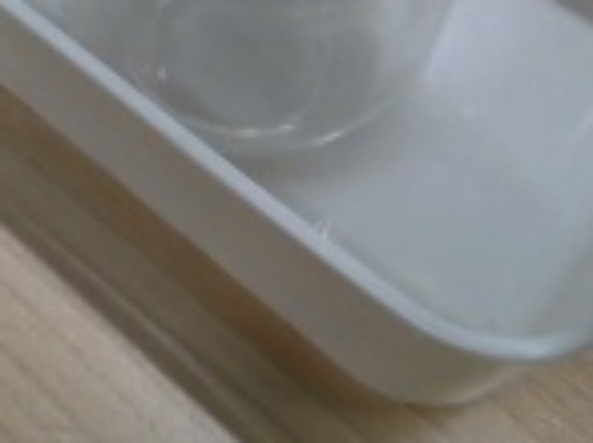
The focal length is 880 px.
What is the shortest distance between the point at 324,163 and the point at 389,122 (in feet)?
0.064

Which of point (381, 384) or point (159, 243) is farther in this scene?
point (159, 243)

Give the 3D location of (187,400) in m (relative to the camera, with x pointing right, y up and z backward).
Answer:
(-0.021, -0.034, -0.169)

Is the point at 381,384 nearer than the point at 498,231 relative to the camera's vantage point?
Yes

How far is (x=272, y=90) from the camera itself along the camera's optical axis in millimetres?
166

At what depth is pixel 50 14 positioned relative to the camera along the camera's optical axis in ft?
0.673

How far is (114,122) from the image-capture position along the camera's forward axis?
0.149 meters

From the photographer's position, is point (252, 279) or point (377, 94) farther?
point (377, 94)

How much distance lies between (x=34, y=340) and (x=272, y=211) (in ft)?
0.215

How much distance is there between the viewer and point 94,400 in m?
0.166

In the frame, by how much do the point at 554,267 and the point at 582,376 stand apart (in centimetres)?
2.3

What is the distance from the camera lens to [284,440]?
6.62 inches

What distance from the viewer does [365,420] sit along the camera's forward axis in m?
0.172

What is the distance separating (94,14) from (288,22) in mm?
42

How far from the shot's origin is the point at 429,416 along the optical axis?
175 mm

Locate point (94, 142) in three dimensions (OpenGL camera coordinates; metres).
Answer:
(-0.039, 0.015, -0.168)

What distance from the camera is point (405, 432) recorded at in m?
0.172

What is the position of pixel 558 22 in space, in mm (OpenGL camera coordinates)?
(66, 51, -226)

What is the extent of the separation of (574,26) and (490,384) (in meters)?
0.118

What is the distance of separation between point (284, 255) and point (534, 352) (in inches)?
1.53

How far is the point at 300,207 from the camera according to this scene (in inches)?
7.50
